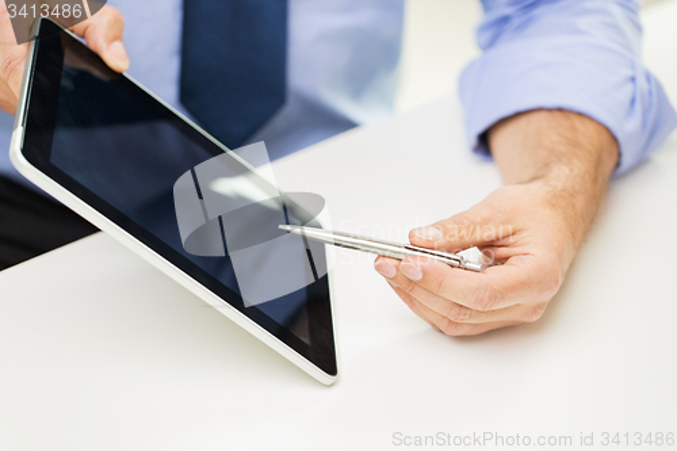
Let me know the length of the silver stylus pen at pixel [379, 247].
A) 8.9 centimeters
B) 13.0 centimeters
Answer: B) 13.0 centimeters
